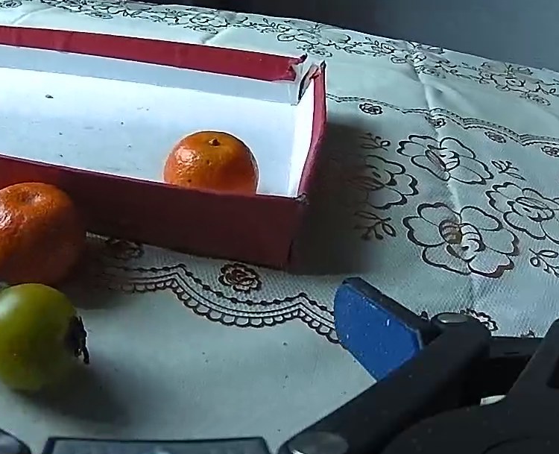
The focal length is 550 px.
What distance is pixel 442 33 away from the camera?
1.138m

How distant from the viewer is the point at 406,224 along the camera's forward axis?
0.943 ft

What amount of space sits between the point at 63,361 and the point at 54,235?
57mm

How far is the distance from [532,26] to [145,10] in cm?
84.0

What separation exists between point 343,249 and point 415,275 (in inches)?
1.44

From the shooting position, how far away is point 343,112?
41.0cm

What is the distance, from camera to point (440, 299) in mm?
240

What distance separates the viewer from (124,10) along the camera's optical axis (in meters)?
0.584

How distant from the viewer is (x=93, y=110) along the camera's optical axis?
0.341m

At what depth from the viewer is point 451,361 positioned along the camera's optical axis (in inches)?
3.32

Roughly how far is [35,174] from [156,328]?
84 mm

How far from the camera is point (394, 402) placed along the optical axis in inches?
2.90

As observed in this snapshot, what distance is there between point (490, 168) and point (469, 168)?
0.023m

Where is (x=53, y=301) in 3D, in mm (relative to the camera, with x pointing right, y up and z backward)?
(-67, -24, -159)

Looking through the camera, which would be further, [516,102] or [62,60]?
[516,102]

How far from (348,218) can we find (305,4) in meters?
1.099

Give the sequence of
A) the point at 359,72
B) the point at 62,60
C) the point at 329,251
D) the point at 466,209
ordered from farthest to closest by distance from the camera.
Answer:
the point at 359,72 > the point at 62,60 > the point at 466,209 > the point at 329,251

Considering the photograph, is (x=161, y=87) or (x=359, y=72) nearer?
(x=161, y=87)

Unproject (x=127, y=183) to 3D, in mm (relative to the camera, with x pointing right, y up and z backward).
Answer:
(-61, 17, -219)

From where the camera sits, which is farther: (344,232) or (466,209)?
(466,209)

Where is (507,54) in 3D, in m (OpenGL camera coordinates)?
(0.504, 0.342, -1.088)

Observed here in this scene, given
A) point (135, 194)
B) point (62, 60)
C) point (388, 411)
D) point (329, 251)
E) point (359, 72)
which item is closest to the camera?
point (388, 411)

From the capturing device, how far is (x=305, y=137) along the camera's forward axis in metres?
0.331
